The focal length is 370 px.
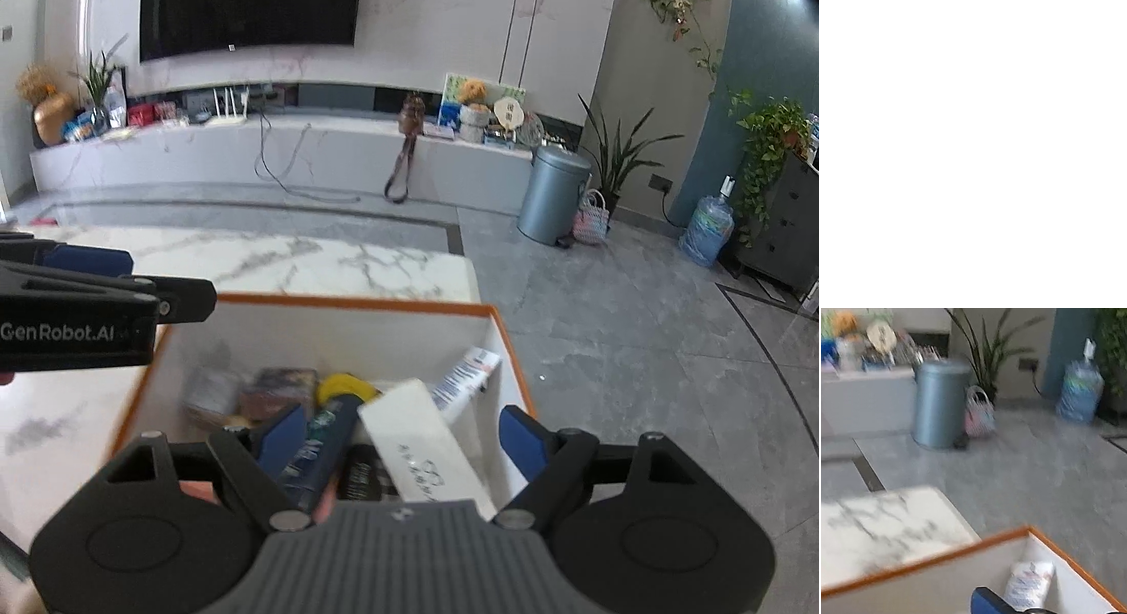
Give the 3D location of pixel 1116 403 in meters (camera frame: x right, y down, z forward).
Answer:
(1.084, -0.444, 2.668)

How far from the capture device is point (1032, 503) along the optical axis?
1.507m

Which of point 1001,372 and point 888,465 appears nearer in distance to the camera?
point 888,465

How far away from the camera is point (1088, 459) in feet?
6.666

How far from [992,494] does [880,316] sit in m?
1.074

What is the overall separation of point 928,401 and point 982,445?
0.388 metres

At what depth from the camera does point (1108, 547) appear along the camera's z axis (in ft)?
4.354

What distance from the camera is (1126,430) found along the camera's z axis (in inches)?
105.28

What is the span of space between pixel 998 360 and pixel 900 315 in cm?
58.5

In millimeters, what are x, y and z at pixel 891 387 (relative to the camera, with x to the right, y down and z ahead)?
(-389, -362, 1764)

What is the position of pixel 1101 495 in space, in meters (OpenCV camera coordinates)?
(0.605, 0.145, 1.685)

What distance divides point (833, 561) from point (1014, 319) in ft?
6.900

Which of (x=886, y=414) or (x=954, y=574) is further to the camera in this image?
(x=886, y=414)

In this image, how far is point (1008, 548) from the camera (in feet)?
1.313

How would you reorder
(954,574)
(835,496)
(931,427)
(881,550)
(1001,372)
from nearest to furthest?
1. (954,574)
2. (881,550)
3. (835,496)
4. (931,427)
5. (1001,372)

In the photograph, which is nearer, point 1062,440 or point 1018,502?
point 1018,502

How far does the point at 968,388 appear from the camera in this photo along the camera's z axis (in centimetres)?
174.1

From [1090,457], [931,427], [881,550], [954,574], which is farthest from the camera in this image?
[1090,457]

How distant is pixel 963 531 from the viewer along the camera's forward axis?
57.1 centimetres

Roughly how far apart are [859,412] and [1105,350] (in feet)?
5.927

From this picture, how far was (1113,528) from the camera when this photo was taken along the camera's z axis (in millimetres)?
1447

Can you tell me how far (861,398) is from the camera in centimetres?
170.5

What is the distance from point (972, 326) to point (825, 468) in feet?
3.925
